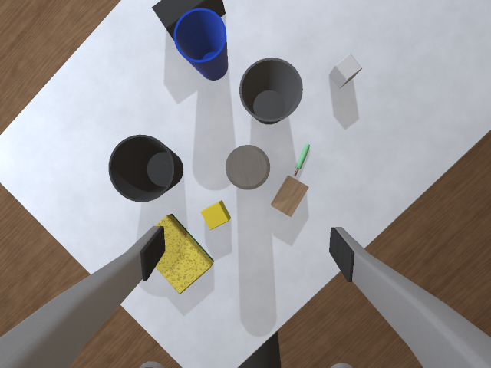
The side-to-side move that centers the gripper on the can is 0.001 m to the right.
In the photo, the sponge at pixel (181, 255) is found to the left of the gripper.
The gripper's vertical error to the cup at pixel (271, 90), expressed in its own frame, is 0.105 m up.
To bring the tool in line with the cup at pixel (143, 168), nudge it left.
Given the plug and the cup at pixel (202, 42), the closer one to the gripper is the plug.
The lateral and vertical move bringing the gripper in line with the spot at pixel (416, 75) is 0.265 m to the right and 0.127 m up.
